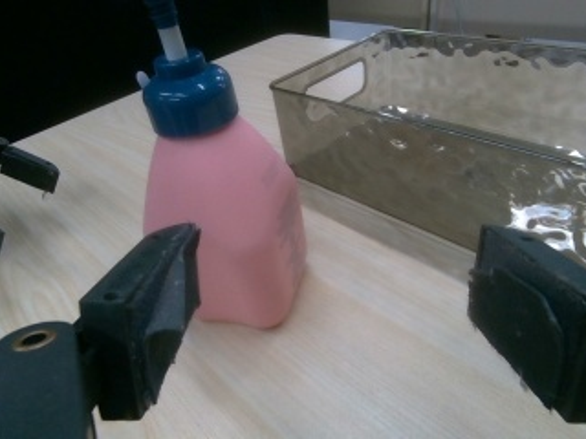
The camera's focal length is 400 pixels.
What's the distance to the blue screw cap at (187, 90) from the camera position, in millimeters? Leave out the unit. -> 155
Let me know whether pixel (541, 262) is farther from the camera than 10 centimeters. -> no
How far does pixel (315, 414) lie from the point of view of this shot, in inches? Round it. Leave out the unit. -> 7
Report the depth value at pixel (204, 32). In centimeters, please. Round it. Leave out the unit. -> 131
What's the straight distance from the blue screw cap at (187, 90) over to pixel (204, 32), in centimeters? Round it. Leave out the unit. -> 131
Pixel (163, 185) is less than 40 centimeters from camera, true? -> yes
